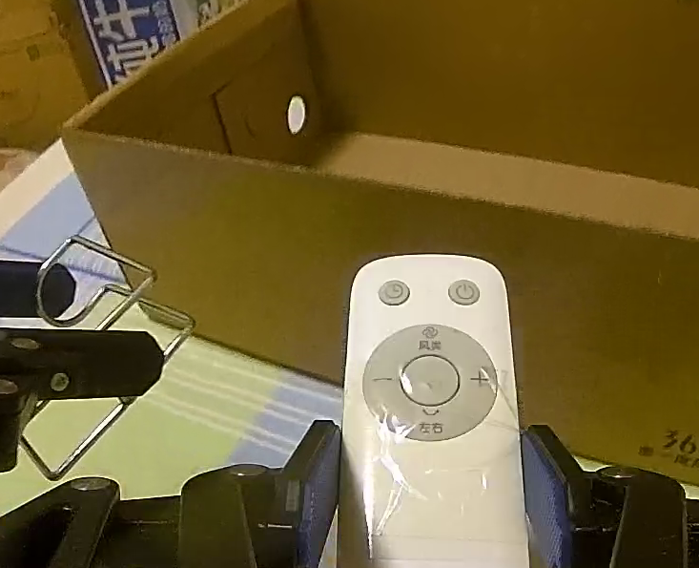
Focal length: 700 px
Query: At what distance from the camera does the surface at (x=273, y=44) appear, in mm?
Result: 442 millimetres
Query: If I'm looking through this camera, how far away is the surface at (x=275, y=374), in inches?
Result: 14.1 inches
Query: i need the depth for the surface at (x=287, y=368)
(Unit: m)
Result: 0.362 metres
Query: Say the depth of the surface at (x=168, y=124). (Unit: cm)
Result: 38.5 centimetres
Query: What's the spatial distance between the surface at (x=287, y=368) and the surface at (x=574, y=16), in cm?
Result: 25.0 centimetres
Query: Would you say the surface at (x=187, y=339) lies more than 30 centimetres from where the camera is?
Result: yes
